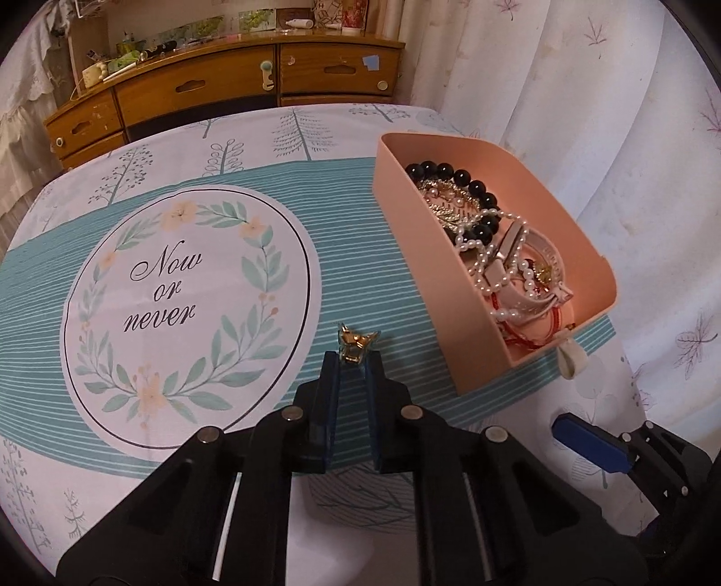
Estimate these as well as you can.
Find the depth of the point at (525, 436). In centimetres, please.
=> Around 11.5cm
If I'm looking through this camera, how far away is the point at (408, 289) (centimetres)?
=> Around 16.2cm
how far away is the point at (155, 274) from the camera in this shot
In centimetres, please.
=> Around 14.9cm
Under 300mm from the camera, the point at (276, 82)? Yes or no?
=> No
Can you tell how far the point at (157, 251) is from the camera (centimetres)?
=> Around 15.9cm
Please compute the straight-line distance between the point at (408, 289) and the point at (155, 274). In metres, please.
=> Around 0.164m
